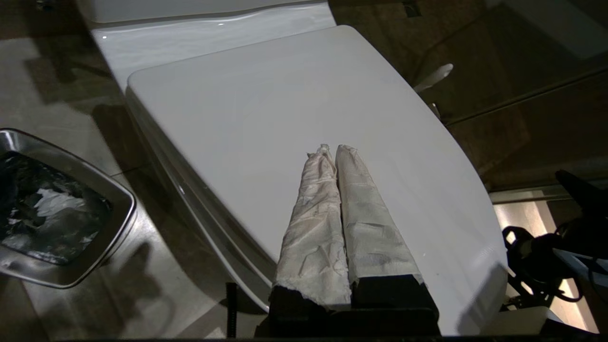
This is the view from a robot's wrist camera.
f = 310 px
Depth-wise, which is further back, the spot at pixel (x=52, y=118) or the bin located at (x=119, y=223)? the spot at pixel (x=52, y=118)
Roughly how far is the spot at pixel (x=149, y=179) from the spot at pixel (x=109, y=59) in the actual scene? 462mm
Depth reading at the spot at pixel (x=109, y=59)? 406mm
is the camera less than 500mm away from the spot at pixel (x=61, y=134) no
